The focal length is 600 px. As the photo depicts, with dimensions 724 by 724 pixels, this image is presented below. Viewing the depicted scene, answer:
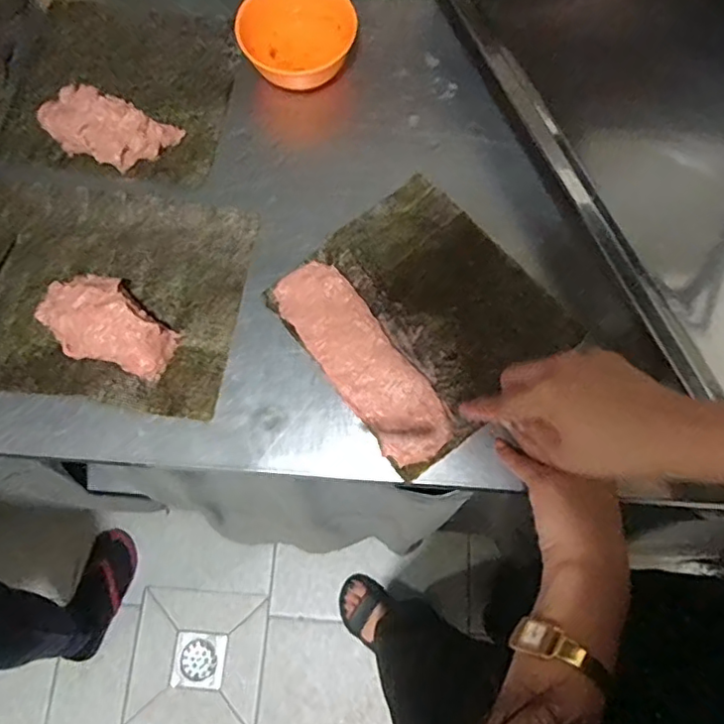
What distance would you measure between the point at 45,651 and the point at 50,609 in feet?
0.24

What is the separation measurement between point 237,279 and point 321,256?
74mm

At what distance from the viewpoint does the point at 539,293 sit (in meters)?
0.49

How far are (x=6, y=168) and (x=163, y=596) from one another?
0.93 m

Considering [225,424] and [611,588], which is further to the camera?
[225,424]

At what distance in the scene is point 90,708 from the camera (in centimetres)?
116.0

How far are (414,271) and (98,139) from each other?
0.30m

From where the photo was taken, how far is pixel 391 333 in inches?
19.39

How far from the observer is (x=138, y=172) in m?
0.54

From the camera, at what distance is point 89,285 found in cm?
48.3

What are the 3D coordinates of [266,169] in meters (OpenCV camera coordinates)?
(-0.087, -0.175, 0.543)

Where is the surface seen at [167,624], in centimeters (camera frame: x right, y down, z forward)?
(-38.7, 52.1, 119.2)

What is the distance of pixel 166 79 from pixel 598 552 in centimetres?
54.4

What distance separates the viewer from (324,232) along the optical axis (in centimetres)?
52.5

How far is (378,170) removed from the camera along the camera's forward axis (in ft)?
1.80

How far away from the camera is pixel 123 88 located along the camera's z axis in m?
0.56

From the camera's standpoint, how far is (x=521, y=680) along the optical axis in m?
0.32

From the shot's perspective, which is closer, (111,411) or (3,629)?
(111,411)

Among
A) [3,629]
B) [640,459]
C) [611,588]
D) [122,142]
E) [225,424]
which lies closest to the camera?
[640,459]

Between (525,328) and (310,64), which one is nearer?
(525,328)

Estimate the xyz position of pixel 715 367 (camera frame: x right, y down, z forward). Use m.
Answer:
(0.284, 0.004, 0.482)

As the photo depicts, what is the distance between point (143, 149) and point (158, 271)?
0.12 meters

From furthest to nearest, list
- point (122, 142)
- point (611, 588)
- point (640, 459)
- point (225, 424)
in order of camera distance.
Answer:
1. point (122, 142)
2. point (225, 424)
3. point (611, 588)
4. point (640, 459)
